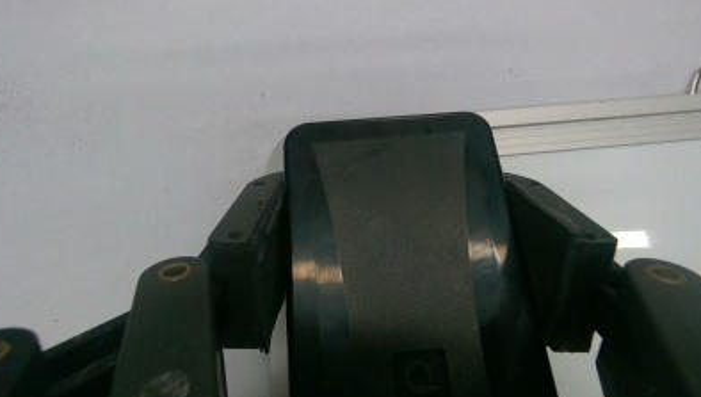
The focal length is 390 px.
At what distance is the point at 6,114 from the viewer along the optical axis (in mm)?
153

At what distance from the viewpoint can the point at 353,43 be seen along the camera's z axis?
16.3 centimetres

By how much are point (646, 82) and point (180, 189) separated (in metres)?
0.19

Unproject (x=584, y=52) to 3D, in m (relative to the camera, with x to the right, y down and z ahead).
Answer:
(0.098, -0.061, 0.160)

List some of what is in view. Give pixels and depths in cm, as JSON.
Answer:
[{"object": "black eraser", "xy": [392, 250], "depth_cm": 7.6}]

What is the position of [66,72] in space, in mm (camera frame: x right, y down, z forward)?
(-119, -53, 160)

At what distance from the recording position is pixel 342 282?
0.242 feet

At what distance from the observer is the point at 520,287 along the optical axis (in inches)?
2.84

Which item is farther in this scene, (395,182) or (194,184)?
(194,184)

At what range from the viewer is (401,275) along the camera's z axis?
74 mm

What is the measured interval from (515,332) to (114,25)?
19.4 centimetres

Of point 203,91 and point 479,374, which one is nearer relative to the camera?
point 479,374

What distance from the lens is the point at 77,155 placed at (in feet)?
0.48

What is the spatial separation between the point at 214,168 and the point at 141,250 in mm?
38

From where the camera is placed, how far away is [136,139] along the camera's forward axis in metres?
0.15

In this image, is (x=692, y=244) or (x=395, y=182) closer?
(x=395, y=182)

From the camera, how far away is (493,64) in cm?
15.8

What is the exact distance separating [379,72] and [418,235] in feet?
0.33
